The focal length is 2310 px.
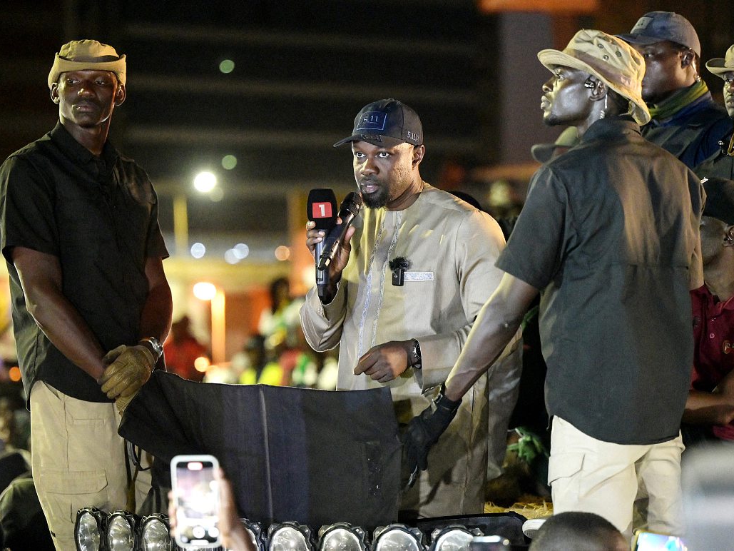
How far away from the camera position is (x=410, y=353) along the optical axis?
928cm

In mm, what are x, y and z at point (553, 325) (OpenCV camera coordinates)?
(614, 163, 7583)

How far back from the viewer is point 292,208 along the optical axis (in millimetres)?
51019

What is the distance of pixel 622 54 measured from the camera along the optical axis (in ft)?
25.8

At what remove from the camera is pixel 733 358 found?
10.4 m

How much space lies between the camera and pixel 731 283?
10.1 metres

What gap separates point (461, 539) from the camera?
8.03 metres

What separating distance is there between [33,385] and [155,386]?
1.02 m

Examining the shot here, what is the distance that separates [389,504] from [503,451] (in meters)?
1.87

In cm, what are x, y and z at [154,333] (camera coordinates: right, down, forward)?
(-97, 27, 1051)

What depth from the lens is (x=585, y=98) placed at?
7.88m

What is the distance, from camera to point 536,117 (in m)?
46.7

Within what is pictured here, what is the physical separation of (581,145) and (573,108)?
27 centimetres

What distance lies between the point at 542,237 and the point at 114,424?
3.23 m

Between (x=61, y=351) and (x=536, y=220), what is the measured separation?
305 centimetres

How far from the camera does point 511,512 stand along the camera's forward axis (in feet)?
28.8

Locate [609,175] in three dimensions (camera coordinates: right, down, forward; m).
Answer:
(0.78, -0.32, 7.40)

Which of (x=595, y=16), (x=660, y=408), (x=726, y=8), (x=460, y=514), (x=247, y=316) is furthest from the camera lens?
(x=247, y=316)

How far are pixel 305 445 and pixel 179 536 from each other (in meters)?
2.21

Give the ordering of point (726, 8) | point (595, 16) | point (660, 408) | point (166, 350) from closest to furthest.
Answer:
point (660, 408) < point (726, 8) < point (595, 16) < point (166, 350)

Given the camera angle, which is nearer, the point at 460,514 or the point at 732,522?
the point at 732,522

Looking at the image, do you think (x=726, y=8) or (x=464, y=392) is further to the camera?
(x=726, y=8)

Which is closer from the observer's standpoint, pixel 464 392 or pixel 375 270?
pixel 464 392
